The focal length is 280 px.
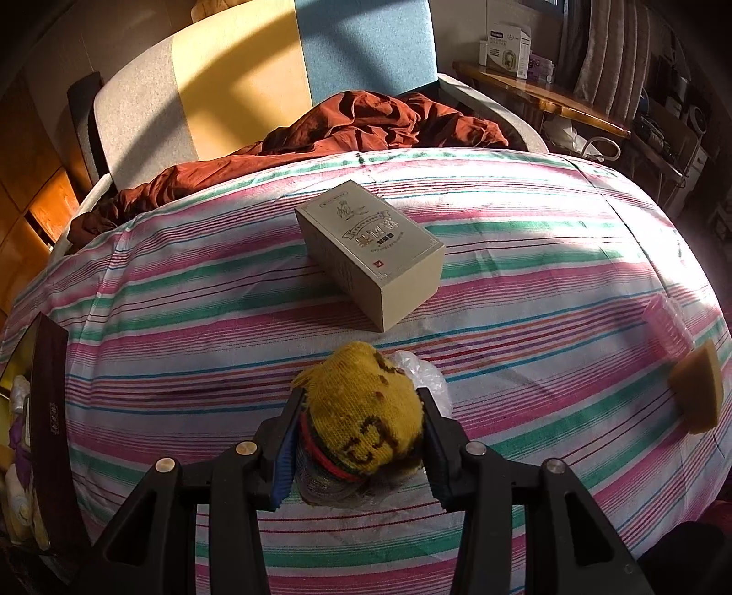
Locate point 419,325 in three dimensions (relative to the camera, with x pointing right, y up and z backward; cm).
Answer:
(4.1, -0.4, -18.9)

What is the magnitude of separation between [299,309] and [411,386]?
124 mm

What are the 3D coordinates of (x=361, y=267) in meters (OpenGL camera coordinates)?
(0.001, 0.029, -0.154)

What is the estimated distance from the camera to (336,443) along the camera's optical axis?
0.276ft

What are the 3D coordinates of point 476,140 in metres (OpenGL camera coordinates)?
(0.209, 0.323, -0.398)

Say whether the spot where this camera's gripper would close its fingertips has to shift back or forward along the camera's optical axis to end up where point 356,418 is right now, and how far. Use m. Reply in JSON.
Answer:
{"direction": "back", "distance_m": 0.043}

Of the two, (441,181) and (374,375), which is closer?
(374,375)

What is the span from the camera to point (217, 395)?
0.17 meters

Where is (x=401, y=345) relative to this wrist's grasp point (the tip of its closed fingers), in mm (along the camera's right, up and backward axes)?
(27, 20, -53)

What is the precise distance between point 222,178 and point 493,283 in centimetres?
35.0

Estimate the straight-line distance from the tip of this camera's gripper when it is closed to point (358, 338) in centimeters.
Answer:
6.3

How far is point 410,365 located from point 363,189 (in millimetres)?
130

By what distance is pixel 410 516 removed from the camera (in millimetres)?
127

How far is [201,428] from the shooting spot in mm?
159

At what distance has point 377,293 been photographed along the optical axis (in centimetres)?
15.3

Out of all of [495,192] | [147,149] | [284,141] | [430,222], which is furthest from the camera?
[147,149]

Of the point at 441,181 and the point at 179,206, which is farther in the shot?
the point at 179,206

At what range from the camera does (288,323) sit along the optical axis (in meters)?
0.20

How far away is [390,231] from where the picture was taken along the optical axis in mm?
165

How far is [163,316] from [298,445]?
0.648 feet

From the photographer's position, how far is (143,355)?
18.9 centimetres

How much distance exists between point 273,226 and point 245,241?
0.098ft

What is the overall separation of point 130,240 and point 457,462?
43.3 cm

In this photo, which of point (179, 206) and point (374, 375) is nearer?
point (374, 375)

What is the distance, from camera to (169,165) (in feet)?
2.15

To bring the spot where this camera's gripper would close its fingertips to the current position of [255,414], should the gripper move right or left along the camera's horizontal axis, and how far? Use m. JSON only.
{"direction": "left", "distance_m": 0.068}

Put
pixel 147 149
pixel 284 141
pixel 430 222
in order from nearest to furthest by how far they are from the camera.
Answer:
1. pixel 430 222
2. pixel 284 141
3. pixel 147 149
